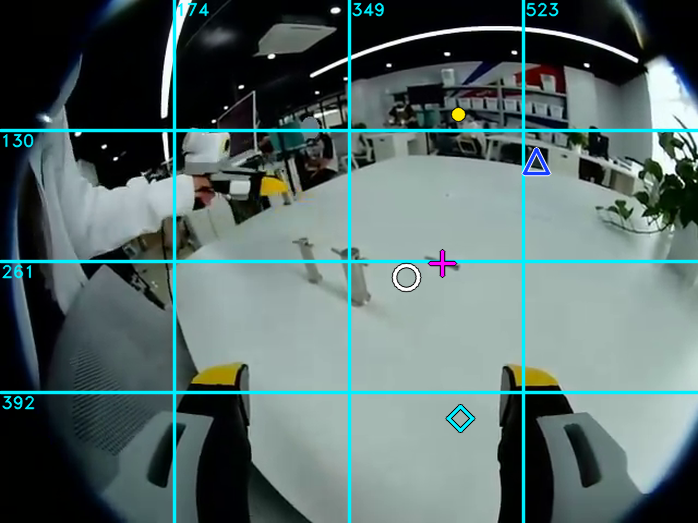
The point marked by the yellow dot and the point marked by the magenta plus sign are 535.4 cm apart.
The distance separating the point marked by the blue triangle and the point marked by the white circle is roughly 402.9 cm.
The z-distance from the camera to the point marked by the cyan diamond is 13.6 cm.
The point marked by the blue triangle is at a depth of 269.1 cm.
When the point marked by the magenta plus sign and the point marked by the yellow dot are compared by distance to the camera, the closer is the point marked by the magenta plus sign.
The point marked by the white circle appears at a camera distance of 28.8 cm.
